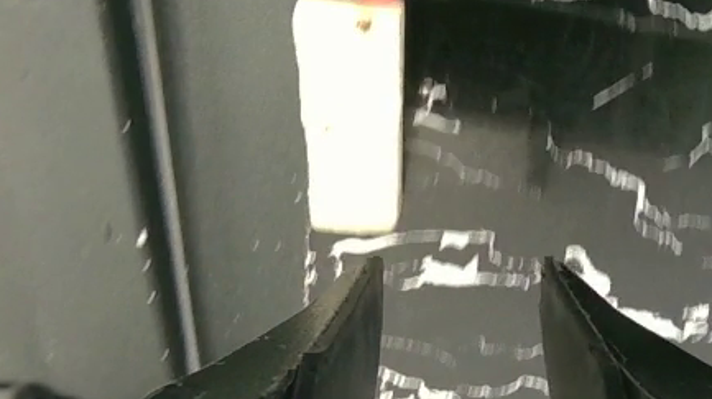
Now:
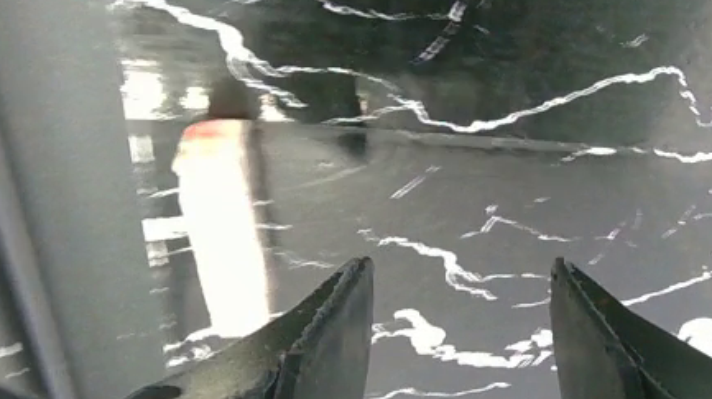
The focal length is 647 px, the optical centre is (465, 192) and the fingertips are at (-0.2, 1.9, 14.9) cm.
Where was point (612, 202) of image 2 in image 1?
out of view
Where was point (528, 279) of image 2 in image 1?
out of view
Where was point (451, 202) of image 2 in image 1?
[660, 116]
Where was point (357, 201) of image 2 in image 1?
[545, 101]
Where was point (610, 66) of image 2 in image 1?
out of view
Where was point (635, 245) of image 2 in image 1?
out of view
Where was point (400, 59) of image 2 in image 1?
out of view
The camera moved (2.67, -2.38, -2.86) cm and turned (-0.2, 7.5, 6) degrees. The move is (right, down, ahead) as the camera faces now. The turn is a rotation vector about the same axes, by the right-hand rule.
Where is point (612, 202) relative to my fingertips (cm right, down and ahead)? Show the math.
Same point in image 1: out of view, so can't triangulate
Estimated depth: about 18.9 cm
Right of the camera = (x - centre x) * depth / focal length = (612 - 465) * 18.9 / 647 = 4.3 cm
Down from the camera = (y - centre y) * depth / focal length = (202 - 192) * 18.9 / 647 = 0.3 cm
Offset = (right, down, depth) - fingertips = (4.3, 0.3, 18.9) - (-0.2, 1.9, 14.9) = (4.5, -1.6, 4.0) cm
Would the fingertips close on that exact spot? no
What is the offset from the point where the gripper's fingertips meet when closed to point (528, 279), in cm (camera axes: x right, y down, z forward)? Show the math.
Same point in image 1: out of view, so can't triangulate
Estimated depth: about 20.2 cm
Right of the camera = (x - centre x) * depth / focal length = (528 - 465) * 20.2 / 647 = 2.0 cm
Down from the camera = (y - centre y) * depth / focal length = (279 - 192) * 20.2 / 647 = 2.7 cm
Offset = (right, down, depth) - fingertips = (2.0, 2.7, 20.2) - (-0.2, 1.9, 14.9) = (2.2, 0.8, 5.3) cm
Would the fingertips close on that exact spot? no
